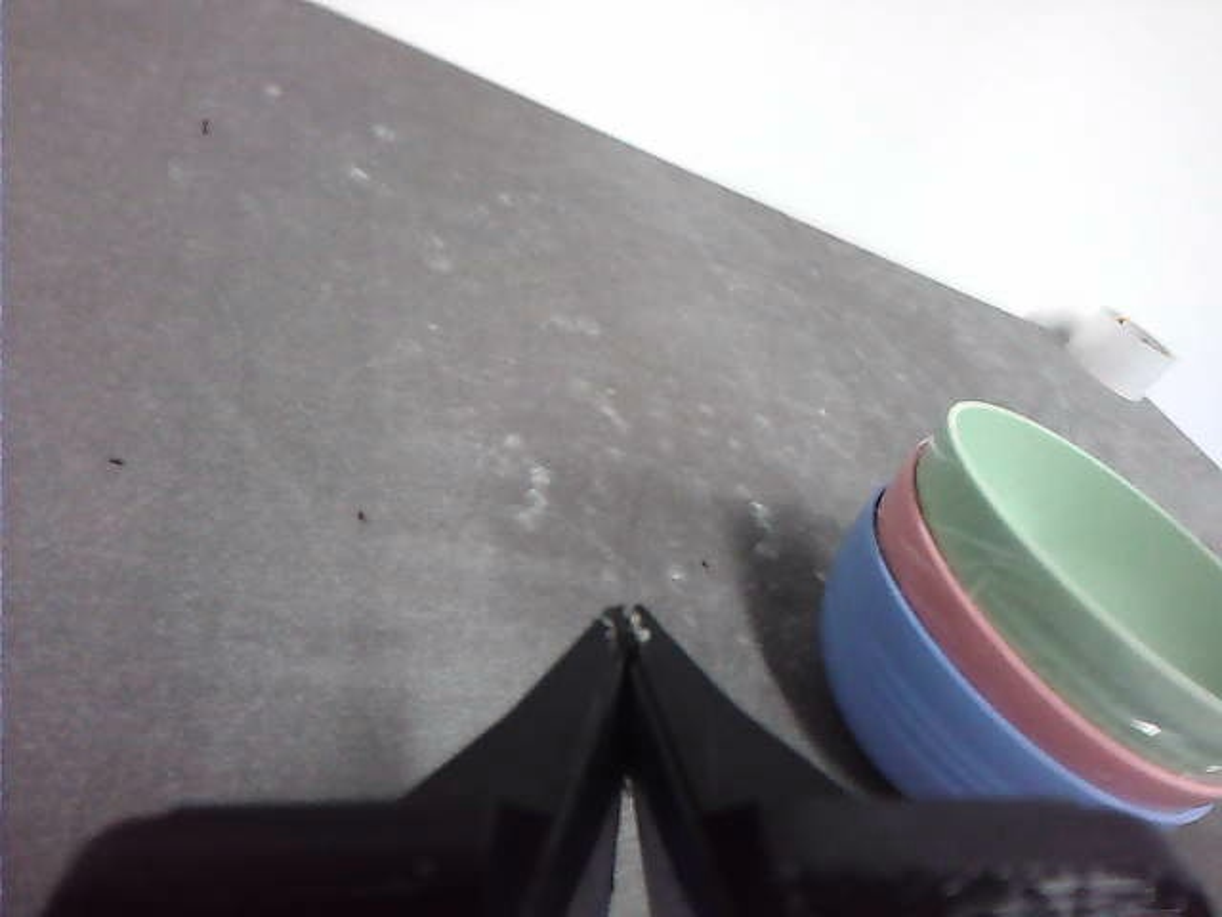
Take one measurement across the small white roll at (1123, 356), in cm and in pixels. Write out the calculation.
Real span ≈ 11.2 cm
Edges: (1082, 321), (1155, 383)
Span in the image = sqrt((1155 - 1082)^2 + (383 - 321)^2) = 96 px
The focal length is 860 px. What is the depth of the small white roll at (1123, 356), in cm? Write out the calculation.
Distance = focal length * real span / span in the image = 860 * 11.2 / 96 = 100.3 cm
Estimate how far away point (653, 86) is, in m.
0.785
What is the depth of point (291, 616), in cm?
25.4
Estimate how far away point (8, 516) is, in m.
0.234
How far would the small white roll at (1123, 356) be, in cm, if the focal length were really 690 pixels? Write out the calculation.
Distance = focal length * real span / span in the image = 690 * 11.2 / 96 = 80.5 cm
